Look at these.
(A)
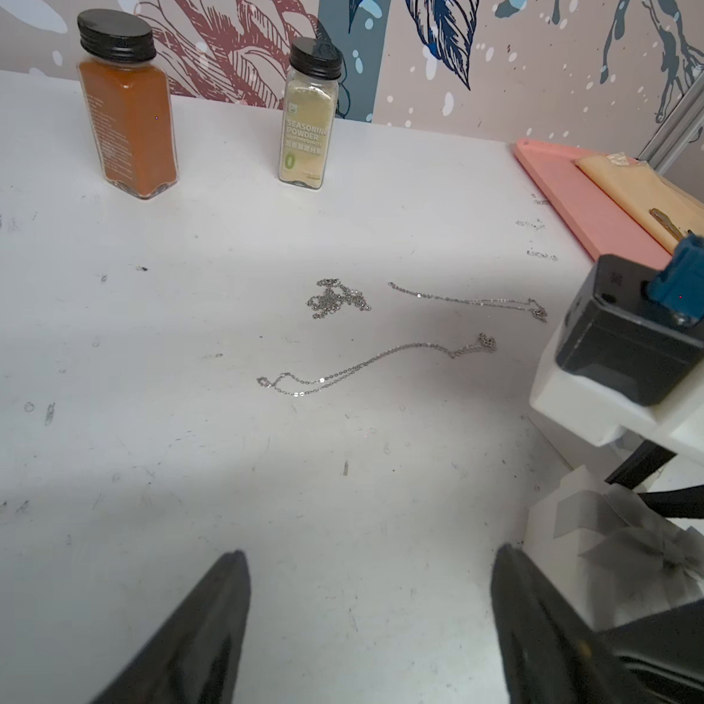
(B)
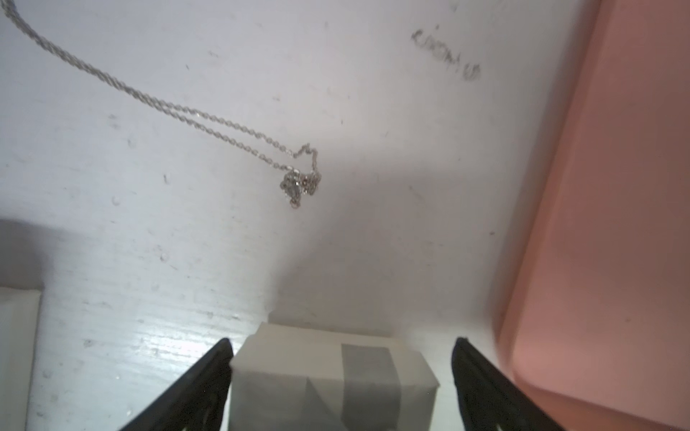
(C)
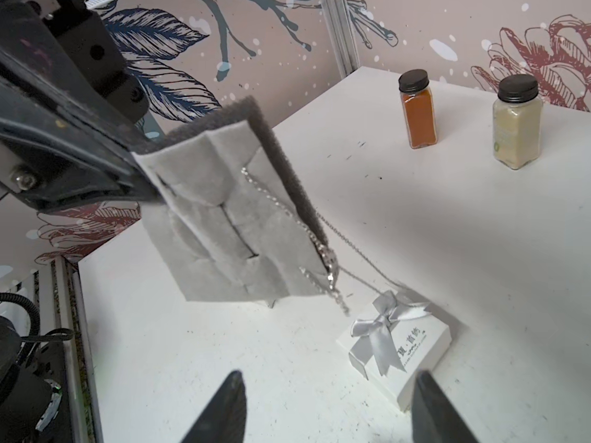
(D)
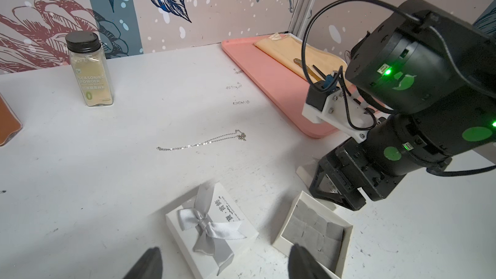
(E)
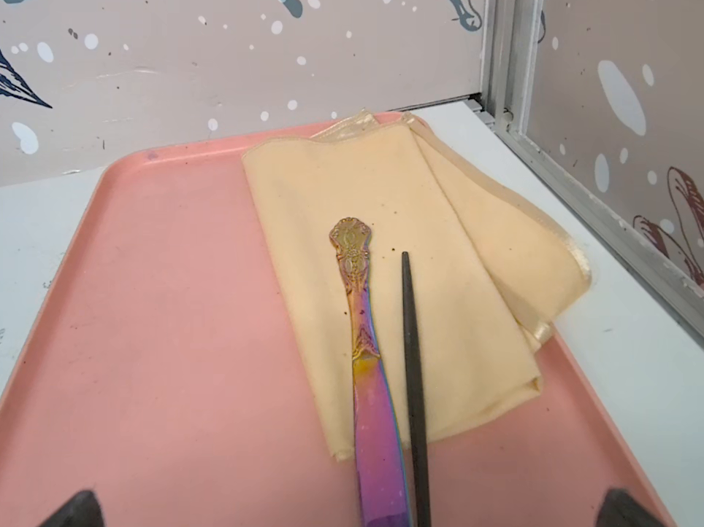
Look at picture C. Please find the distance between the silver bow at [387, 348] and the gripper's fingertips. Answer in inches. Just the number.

9.3

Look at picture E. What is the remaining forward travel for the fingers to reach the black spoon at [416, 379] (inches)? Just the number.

4.5

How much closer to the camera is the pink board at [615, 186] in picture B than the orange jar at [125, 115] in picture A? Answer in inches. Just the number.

5.8

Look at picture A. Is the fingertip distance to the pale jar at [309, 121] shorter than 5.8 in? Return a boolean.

false

